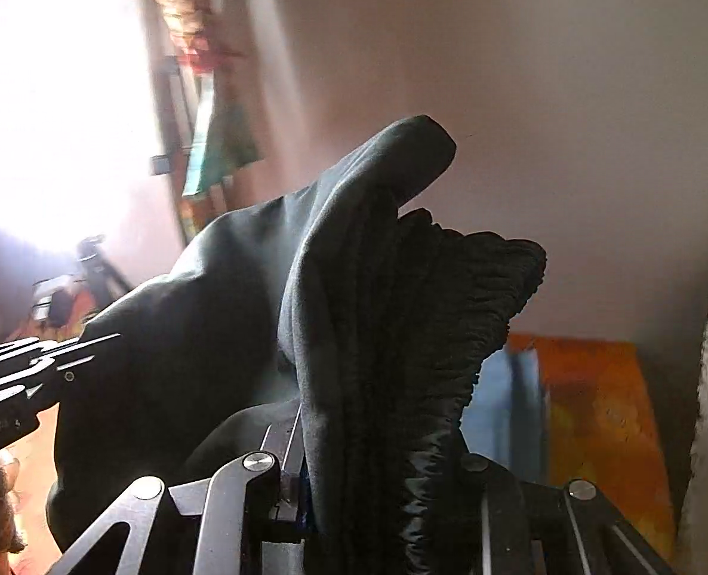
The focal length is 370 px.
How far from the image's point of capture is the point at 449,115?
294 millimetres

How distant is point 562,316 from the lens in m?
0.384

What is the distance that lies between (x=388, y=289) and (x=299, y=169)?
31.5 centimetres

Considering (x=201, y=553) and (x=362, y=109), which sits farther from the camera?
(x=362, y=109)

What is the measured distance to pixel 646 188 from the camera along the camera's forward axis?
0.258m

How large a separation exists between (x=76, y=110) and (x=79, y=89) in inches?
1.10

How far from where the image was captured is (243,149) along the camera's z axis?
30.0cm

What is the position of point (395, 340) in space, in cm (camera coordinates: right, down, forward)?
(1.1, 1.4, 9.3)

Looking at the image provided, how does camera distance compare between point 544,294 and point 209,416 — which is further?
point 544,294

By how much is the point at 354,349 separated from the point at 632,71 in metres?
0.333

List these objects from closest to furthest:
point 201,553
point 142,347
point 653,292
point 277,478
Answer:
point 201,553, point 277,478, point 142,347, point 653,292

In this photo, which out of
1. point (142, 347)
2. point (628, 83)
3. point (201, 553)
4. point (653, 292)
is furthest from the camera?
point (653, 292)

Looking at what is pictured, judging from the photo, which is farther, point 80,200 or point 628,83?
point 80,200

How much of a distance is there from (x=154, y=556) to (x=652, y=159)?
0.405 metres

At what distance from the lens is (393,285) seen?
0.099m

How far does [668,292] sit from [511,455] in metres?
0.271

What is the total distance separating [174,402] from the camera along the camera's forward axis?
0.168 m

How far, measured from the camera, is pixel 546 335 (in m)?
0.407

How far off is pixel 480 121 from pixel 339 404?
0.969 ft

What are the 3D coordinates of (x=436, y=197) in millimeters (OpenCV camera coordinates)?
(81, -88, 349)

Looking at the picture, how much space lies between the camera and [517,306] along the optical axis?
0.096 meters

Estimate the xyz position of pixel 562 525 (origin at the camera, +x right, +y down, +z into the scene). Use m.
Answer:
(0.044, 0.049, 0.056)

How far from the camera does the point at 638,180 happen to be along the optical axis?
258 mm
